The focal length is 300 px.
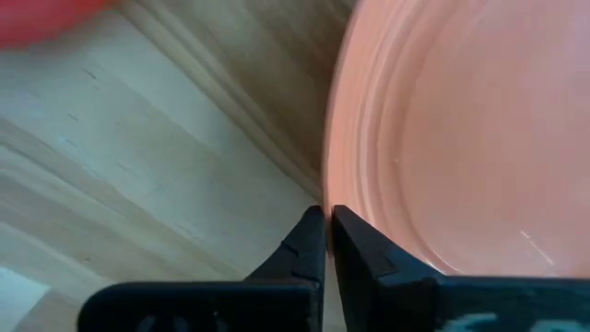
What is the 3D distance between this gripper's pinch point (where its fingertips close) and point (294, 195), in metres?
0.03

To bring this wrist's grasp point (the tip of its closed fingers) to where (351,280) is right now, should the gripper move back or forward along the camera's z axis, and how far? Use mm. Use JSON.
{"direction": "back", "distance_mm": 33}

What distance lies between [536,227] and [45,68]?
23.1 centimetres

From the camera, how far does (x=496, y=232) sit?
0.511 feet

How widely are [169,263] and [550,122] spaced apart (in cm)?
19.2

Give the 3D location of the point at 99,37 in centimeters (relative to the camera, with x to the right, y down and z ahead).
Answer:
(-6.8, -4.4, 10.1)

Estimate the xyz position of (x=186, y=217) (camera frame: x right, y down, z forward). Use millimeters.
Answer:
(-49, 22, 129)

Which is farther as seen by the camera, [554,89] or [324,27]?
[554,89]

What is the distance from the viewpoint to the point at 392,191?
0.439ft

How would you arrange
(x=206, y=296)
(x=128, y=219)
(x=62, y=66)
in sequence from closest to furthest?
(x=206, y=296), (x=62, y=66), (x=128, y=219)

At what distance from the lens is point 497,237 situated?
6.16 inches

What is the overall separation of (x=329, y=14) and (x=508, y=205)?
0.13m

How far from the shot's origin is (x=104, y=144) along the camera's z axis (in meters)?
0.11

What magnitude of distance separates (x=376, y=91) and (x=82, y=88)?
0.354 feet

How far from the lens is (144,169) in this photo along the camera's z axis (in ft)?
0.39

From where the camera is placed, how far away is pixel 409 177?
0.14m

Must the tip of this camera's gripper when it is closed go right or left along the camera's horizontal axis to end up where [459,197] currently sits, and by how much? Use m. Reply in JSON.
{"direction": "right", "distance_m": 0.067}

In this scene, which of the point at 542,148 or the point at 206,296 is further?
the point at 542,148

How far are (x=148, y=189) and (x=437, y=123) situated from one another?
0.414 ft

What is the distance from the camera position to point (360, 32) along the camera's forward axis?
0.11 meters

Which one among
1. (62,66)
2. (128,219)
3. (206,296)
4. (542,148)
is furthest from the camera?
(542,148)

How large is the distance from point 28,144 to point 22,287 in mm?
63

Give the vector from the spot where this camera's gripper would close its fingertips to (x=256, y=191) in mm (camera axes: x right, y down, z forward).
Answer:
(-30, -8, 23)

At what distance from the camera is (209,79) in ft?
0.37

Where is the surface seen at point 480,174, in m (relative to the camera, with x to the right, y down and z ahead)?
(0.088, 0.004, 0.144)

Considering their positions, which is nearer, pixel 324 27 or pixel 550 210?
pixel 324 27

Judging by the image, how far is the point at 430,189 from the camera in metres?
0.14
